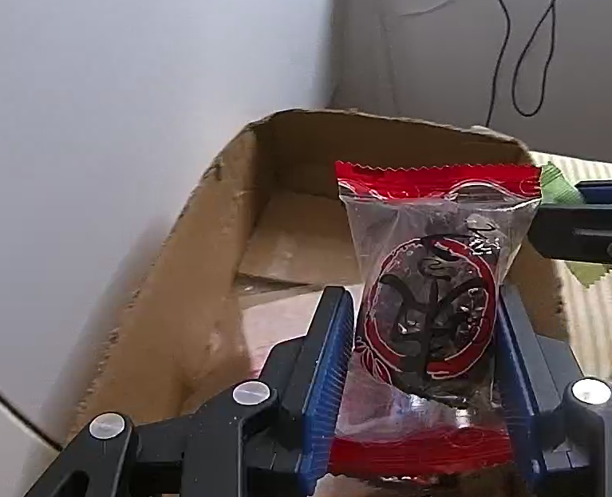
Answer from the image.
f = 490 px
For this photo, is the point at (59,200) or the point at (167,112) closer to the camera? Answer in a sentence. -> In this photo, of the point at (59,200) and the point at (167,112), the one closer to the camera is the point at (59,200).
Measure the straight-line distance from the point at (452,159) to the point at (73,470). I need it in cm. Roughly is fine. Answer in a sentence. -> A straight line from the point at (452,159) to the point at (73,470) would be 26 cm long.
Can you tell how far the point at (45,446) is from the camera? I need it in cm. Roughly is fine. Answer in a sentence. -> The distance from the camera to the point at (45,446) comes out to 19 cm.
